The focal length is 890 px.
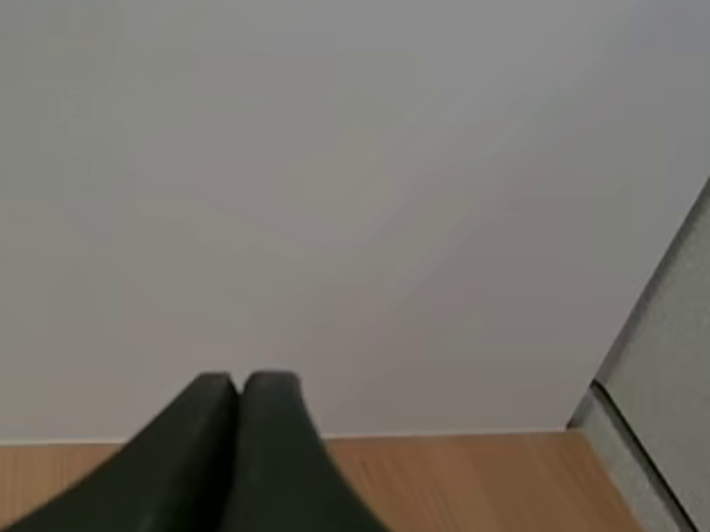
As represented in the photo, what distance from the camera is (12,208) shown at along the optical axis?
417 mm

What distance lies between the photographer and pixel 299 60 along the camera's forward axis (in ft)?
1.313

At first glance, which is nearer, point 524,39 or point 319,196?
point 524,39

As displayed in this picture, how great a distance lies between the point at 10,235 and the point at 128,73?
106mm

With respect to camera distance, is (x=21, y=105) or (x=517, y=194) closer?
(x=21, y=105)

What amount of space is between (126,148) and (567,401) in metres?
0.374

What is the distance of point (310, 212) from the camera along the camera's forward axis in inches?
18.23

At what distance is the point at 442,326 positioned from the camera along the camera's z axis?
548mm

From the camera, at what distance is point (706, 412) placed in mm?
546

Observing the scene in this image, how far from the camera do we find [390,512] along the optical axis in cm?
55.4

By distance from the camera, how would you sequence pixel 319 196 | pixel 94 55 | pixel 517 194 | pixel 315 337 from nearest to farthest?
pixel 94 55, pixel 319 196, pixel 517 194, pixel 315 337

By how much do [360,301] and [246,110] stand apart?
0.150m

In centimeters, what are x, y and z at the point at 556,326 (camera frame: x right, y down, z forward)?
(12.9, 3.8, 57.7)

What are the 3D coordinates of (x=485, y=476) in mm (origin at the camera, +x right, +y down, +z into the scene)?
(85, 136, 597)

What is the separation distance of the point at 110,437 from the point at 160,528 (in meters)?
0.492

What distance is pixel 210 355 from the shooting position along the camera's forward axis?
517mm

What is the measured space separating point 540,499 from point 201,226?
0.300 metres

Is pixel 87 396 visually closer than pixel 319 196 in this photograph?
No

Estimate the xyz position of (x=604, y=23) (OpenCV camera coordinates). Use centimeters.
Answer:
(12.4, -12.1, 43.1)

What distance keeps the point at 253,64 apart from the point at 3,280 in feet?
0.562

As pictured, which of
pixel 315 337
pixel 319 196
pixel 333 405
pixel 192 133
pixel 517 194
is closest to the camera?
pixel 192 133

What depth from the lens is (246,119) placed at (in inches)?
16.33

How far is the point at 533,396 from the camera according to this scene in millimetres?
620
